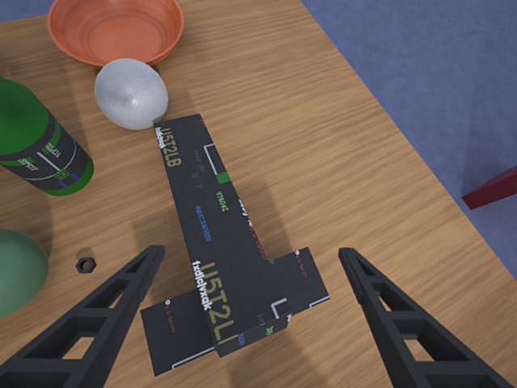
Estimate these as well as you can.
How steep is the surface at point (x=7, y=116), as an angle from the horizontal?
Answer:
about 63°
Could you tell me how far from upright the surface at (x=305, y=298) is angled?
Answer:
about 90°
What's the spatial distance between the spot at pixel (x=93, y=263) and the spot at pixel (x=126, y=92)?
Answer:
about 153mm
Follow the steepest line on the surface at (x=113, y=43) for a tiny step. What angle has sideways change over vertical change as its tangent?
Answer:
about 90°
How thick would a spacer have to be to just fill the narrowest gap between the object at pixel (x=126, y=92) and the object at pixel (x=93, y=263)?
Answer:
about 126mm
